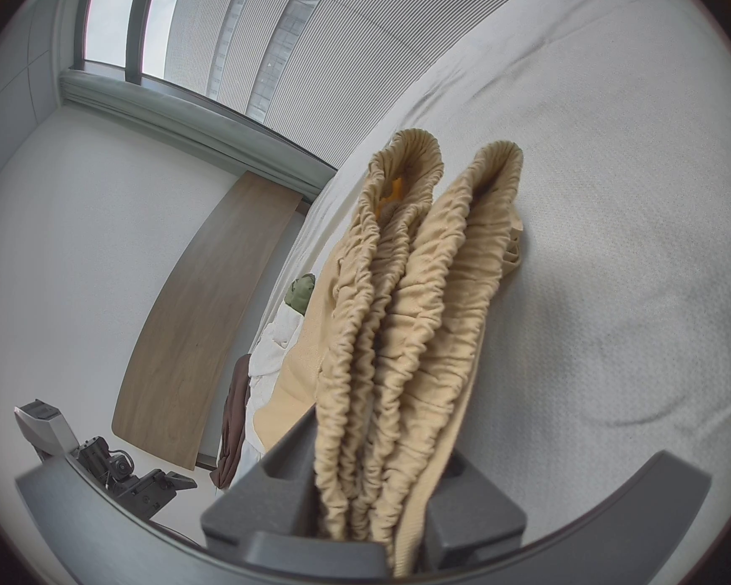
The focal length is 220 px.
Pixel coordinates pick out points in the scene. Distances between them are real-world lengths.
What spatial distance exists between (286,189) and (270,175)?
0.128 metres

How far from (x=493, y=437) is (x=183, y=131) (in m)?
1.593

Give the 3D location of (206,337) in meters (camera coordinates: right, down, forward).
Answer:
(-0.665, 0.195, 0.780)

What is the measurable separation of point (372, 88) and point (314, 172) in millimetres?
526

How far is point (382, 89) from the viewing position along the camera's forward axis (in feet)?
2.379

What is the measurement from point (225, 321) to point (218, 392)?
0.300 meters

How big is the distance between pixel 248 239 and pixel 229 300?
325 mm

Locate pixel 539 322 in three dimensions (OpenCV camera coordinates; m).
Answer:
(0.072, 0.013, 0.076)

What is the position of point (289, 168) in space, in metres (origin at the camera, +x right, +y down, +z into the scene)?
(-0.418, -0.674, 1.049)

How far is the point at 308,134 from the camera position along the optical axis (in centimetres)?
98.0

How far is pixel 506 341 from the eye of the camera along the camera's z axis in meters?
0.086

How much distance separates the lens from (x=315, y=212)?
89.1cm

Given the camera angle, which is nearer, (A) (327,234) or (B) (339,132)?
(A) (327,234)

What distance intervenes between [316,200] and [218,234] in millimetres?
554

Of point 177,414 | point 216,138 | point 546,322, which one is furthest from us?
point 216,138

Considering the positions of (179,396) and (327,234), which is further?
(179,396)

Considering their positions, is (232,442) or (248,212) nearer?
(232,442)

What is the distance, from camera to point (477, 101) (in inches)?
6.89

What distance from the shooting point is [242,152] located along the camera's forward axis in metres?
0.948

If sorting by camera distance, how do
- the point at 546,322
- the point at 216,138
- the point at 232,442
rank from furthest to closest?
the point at 216,138 → the point at 232,442 → the point at 546,322

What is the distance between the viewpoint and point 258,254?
3.289ft

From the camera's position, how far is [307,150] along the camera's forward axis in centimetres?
105.7

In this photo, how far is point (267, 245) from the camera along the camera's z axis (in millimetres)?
1039
